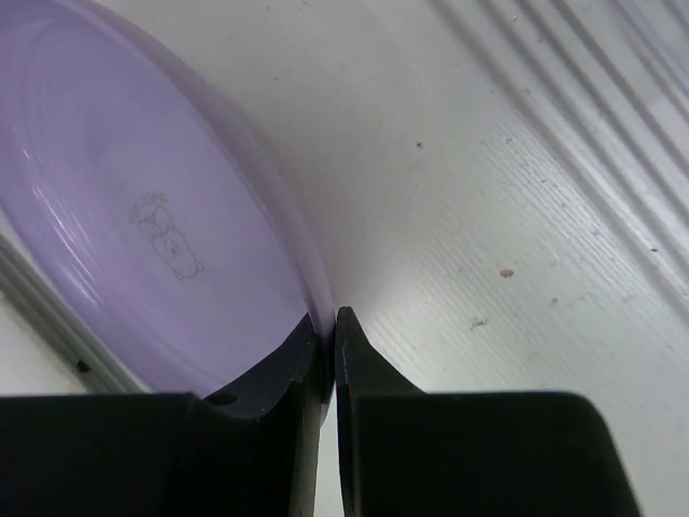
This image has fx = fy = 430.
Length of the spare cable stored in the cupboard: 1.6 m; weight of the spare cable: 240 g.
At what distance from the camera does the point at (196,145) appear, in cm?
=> About 18.2 cm from the camera.
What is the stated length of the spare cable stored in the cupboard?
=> 1.6 m
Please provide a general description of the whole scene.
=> A shiny lavender dish with a faint cartoon animal printed on it is held at its rim between two black gripper fingers. Behind it is a pale surface with ridged lines and scattered dark specks. A grey strip runs along the lower left, partly hidden by the dish.
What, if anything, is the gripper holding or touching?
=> The gripper is holding the rim of a lavender dish.
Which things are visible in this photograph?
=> A lavender dish, black gripper fingers, and a pale ridged surface.
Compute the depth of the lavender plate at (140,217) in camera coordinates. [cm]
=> 20.3 cm, roughly.
